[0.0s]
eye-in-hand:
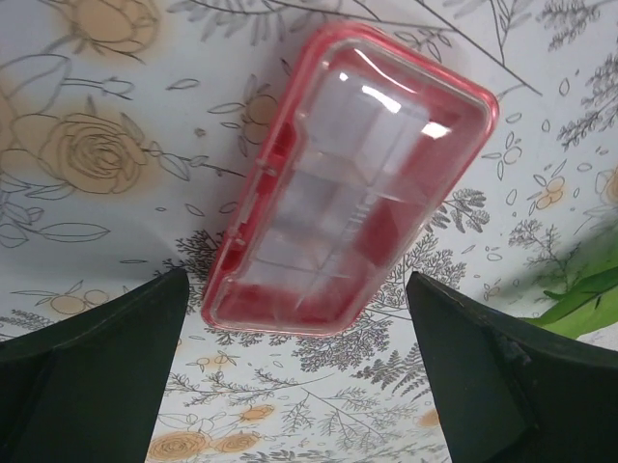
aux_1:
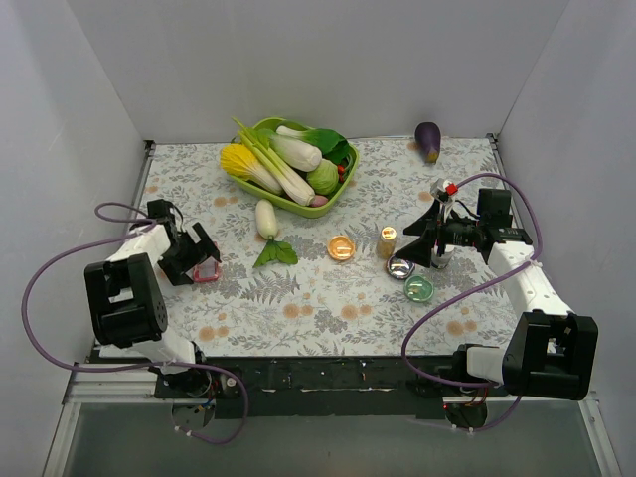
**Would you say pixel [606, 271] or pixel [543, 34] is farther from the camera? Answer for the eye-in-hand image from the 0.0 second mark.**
pixel [606, 271]

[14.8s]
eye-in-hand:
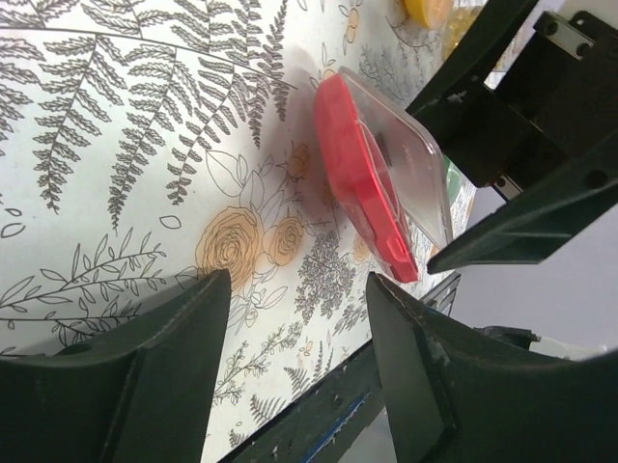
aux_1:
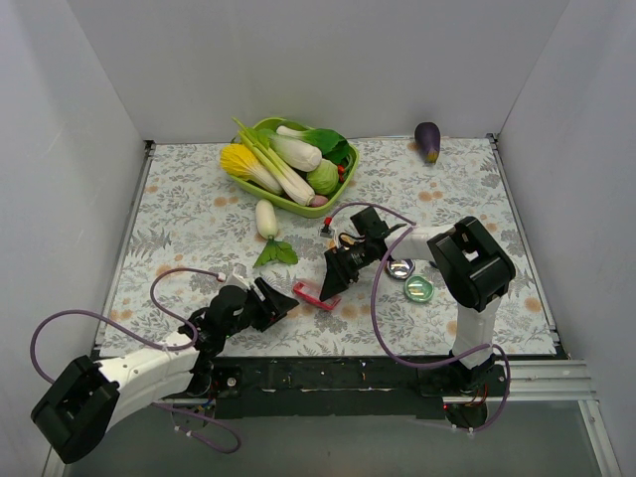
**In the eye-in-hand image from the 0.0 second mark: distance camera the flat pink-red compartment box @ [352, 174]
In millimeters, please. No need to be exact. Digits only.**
132

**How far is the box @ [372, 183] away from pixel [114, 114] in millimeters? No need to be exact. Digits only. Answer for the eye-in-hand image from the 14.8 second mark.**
83

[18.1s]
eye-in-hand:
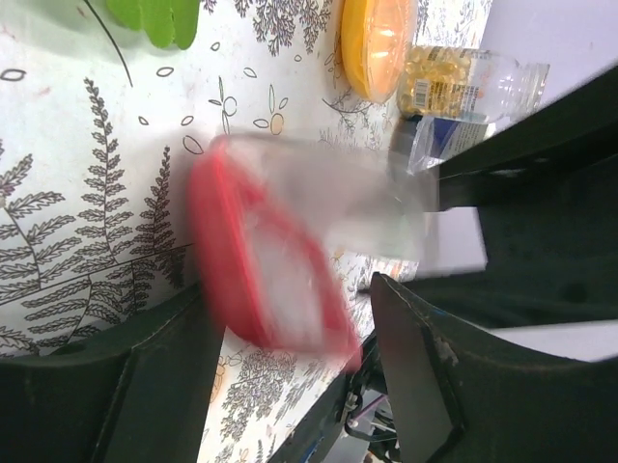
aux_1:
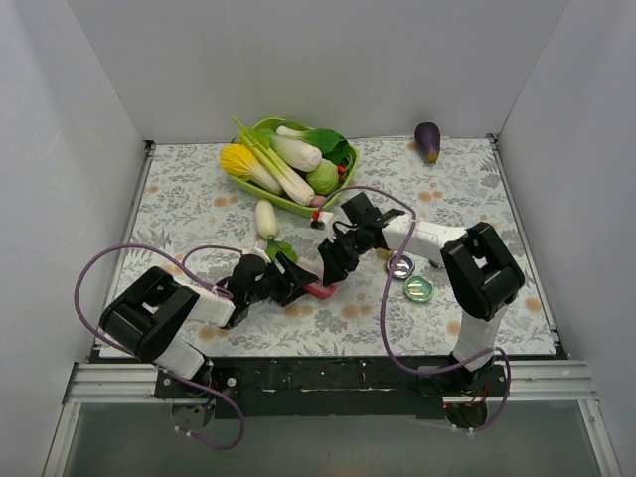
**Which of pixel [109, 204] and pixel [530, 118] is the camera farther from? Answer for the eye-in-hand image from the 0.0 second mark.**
pixel [530, 118]

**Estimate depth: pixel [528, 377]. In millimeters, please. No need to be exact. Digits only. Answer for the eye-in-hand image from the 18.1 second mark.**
46

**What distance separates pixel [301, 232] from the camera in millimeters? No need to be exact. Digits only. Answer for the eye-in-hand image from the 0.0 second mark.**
141

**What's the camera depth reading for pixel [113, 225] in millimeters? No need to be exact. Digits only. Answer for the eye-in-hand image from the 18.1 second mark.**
100

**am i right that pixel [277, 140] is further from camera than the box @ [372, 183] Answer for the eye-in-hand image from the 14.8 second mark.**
yes

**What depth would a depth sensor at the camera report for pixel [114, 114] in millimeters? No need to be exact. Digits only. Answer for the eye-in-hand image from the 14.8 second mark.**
102

